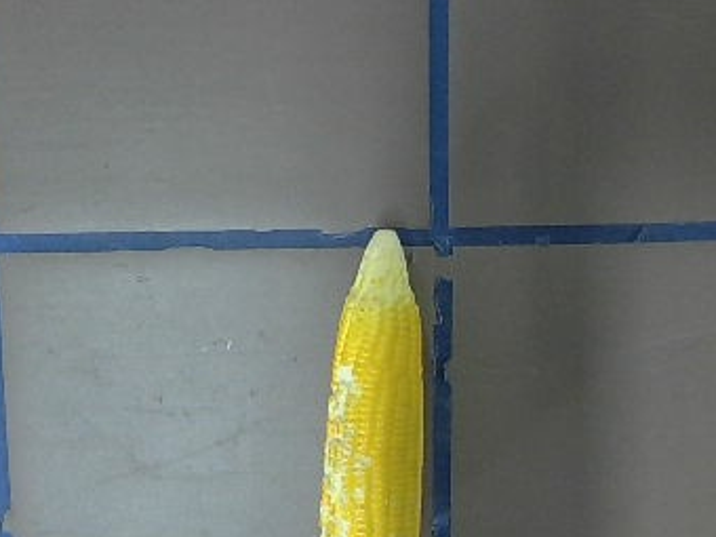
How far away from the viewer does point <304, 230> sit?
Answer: 19.9 in.
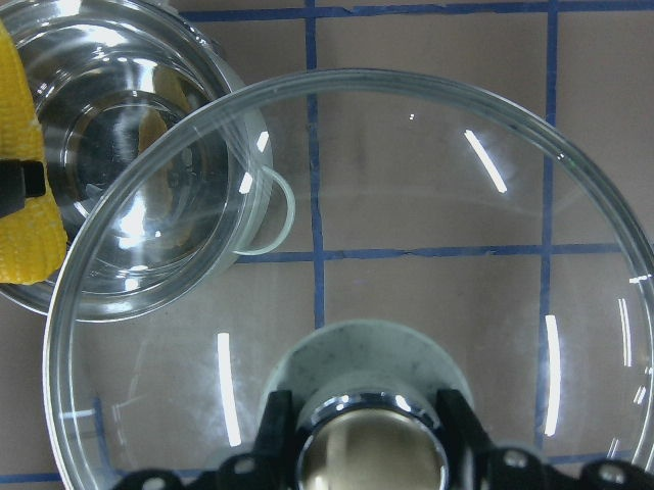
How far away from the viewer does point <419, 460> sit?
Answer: 5.0 in.
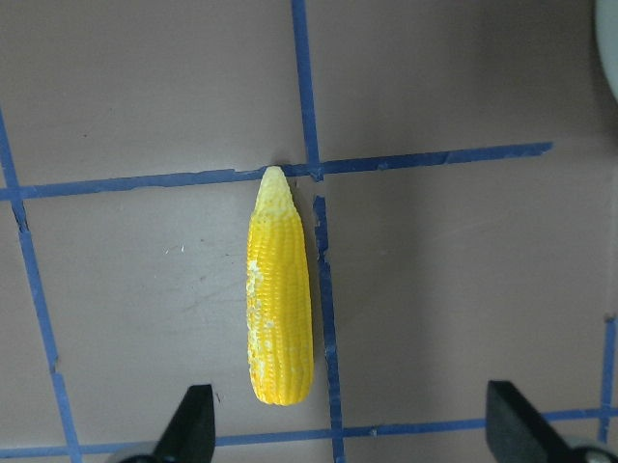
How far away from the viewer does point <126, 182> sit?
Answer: 12.7 in.
